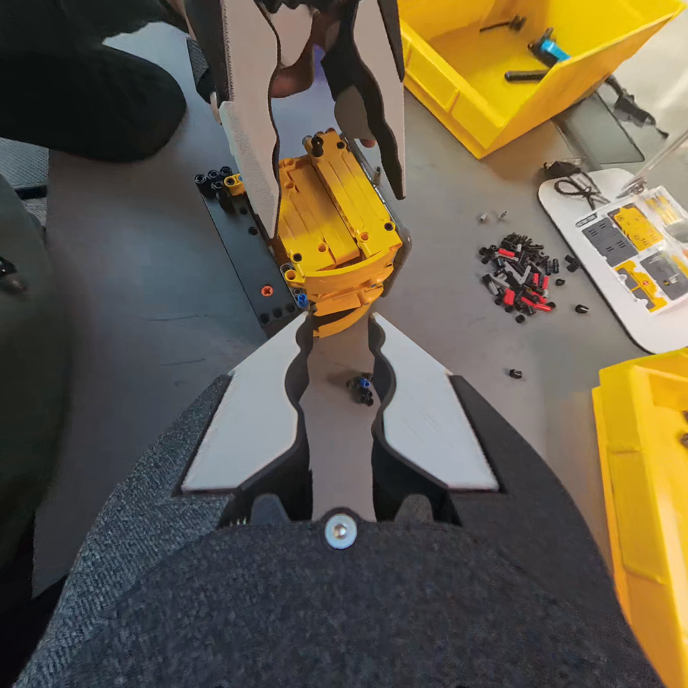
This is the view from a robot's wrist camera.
The camera sees the assembly near (335, 230) at a depth of 6.9 in.
Seen from the camera, the printed sheet near (632, 260) lies at a depth of 12.2 in.
The point at (205, 249) appears at a camera distance of 9.9 in.
The camera's distance to the point at (629, 151) comes out to 15.6 in.
The point at (464, 244) sits 11.8 in from the camera.
